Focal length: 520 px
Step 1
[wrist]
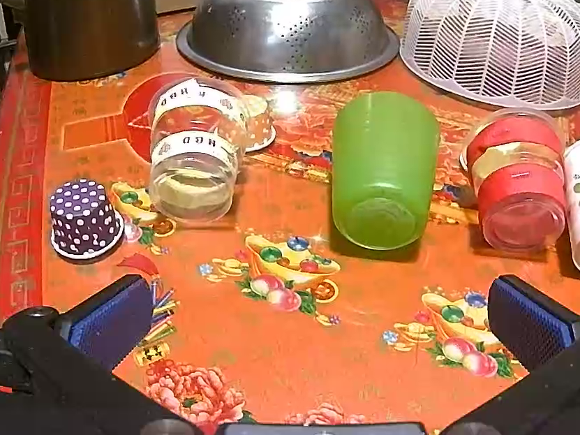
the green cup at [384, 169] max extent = 10.0cm.
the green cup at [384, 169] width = 6.1cm.
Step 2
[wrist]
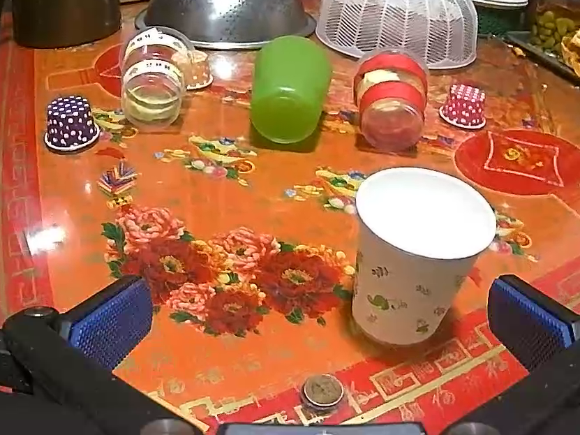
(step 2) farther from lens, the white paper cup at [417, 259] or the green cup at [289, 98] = The green cup.
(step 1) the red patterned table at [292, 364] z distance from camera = 24.4cm.
